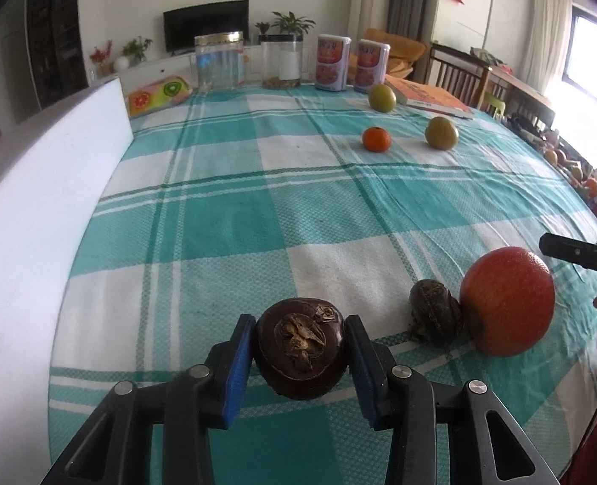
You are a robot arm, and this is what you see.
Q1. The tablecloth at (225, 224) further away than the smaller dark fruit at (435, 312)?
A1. yes

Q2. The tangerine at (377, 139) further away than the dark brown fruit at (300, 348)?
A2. yes

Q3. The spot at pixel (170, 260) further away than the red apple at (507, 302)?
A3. yes

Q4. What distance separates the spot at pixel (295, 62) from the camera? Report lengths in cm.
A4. Approximately 42.8 cm.

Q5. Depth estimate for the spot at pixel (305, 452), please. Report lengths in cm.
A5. Looks like 9.6 cm.

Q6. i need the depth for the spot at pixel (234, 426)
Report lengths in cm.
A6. I'd say 10.4 cm.

